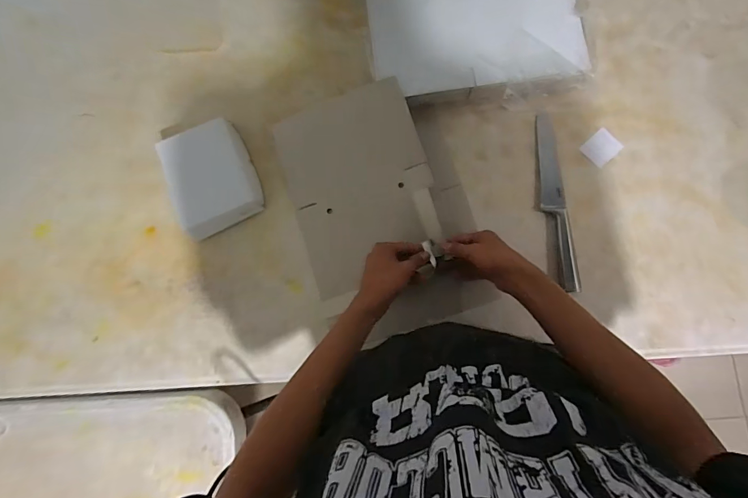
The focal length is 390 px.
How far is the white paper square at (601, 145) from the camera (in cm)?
67.4
